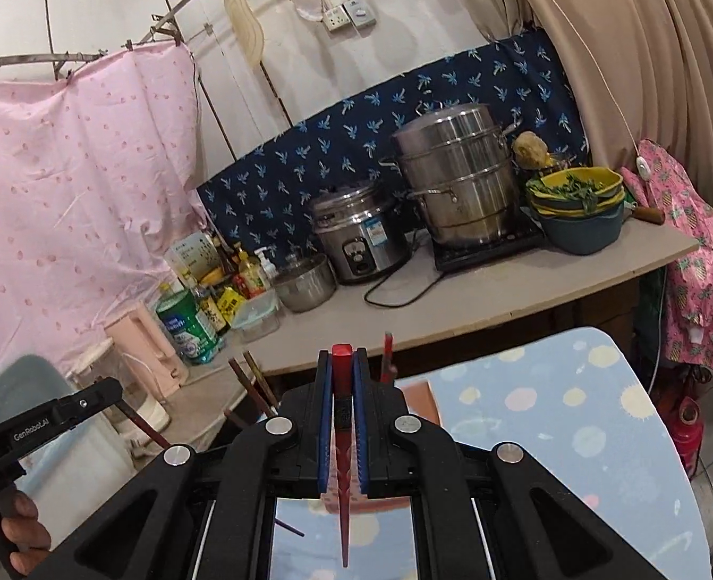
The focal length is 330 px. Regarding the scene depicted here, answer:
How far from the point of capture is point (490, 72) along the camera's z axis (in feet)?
2.707

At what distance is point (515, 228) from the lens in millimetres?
736

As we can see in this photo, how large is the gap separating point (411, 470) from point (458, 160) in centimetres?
69.7

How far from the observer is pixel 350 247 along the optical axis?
0.887 meters

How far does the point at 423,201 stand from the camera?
29.29 inches

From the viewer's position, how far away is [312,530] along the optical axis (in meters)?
0.352

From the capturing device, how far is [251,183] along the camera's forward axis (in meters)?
1.156

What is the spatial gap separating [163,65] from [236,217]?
73.3 centimetres

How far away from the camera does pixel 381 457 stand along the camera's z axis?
0.229ft

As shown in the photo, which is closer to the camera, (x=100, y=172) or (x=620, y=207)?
(x=620, y=207)

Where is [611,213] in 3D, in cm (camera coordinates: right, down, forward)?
(52.7, -15.1, 51.3)

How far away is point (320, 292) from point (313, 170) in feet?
1.489

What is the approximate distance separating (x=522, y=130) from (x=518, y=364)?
0.775 metres

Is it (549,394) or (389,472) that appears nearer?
(389,472)

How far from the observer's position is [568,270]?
581 millimetres

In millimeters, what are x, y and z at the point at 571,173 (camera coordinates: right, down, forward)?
(553, -289, 670)

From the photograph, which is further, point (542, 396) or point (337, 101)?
point (337, 101)

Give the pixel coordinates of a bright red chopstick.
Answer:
[343,486]
